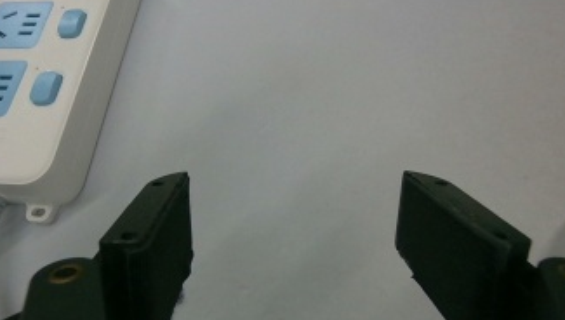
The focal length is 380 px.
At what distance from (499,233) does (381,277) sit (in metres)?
0.095

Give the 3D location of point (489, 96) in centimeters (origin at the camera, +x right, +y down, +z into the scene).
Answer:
(10.7, -3.3, 20.1)

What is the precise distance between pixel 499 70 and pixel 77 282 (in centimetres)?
22.1

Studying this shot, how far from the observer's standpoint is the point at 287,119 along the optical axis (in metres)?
0.199

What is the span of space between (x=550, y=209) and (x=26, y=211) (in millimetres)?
243

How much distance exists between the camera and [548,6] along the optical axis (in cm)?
22.9

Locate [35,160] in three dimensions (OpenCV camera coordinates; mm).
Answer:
(-109, 0, 161)

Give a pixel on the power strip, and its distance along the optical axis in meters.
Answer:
(26, 68), 0.185 meters

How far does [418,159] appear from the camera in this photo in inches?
7.34

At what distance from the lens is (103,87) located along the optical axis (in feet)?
0.656

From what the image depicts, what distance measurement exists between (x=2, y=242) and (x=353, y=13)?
0.745 feet

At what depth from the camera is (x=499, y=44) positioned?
21.7cm

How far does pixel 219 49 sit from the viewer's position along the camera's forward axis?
223mm

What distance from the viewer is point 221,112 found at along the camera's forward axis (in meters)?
0.203

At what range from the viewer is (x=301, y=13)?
23.3cm

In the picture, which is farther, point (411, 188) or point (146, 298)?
point (411, 188)

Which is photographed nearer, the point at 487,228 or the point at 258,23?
the point at 487,228
